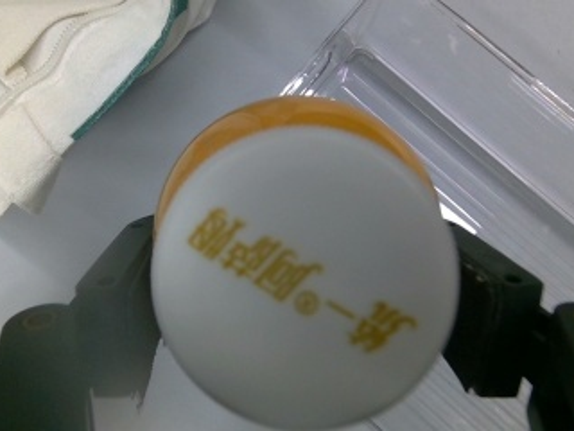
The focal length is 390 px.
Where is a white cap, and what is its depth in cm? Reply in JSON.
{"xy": [307, 270], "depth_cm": 6.5}
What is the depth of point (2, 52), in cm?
15.1
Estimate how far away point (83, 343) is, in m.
0.066
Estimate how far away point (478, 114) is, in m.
0.237
